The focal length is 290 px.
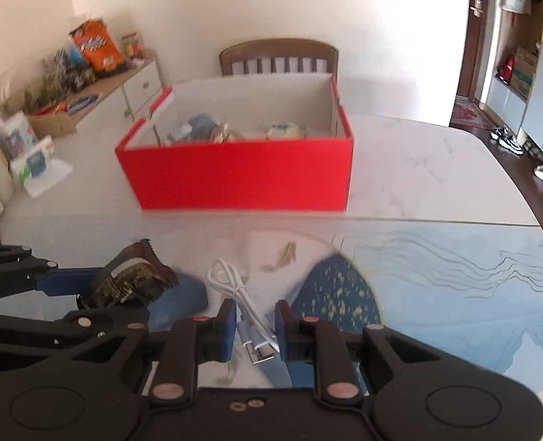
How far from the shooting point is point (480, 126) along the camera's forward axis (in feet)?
6.65

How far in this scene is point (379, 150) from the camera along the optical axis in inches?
18.17

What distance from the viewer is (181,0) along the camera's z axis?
875 millimetres

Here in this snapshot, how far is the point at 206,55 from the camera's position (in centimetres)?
105.8

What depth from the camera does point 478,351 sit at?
22.5 cm

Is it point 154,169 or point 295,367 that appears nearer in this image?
point 295,367

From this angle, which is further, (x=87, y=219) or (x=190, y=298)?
(x=87, y=219)

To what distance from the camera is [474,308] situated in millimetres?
259

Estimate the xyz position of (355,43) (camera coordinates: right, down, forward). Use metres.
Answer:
(0.335, -0.693, 0.972)

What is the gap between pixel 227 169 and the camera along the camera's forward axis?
329 millimetres

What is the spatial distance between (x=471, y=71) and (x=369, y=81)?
216.6cm

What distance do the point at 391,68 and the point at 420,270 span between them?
3.428 feet

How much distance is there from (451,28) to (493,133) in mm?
1564

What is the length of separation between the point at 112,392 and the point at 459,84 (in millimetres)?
3322

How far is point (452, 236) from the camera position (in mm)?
330

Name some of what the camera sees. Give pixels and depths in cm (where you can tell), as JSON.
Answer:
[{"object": "white cable", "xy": [241, 299]}, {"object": "desk", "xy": [441, 187], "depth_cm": 39.4}, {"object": "red box", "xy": [239, 175], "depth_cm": 33.4}]

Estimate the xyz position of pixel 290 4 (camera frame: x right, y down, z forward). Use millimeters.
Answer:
(82, -803, 886)

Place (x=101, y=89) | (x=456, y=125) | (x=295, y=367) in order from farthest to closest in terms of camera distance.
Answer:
(x=456, y=125) > (x=101, y=89) > (x=295, y=367)
